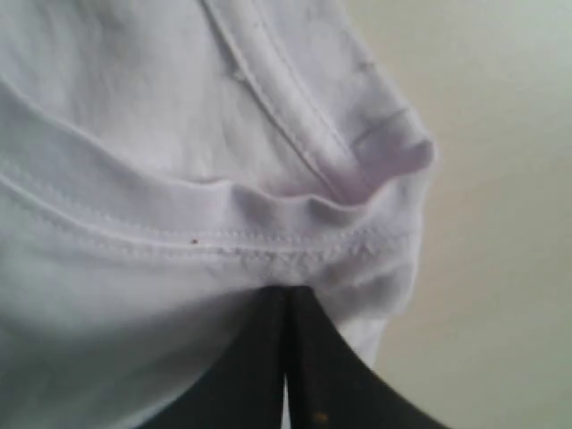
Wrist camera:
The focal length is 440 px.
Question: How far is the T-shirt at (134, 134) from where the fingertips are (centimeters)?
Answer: The T-shirt at (134, 134) is located 6.1 cm from the end effector's fingertips.

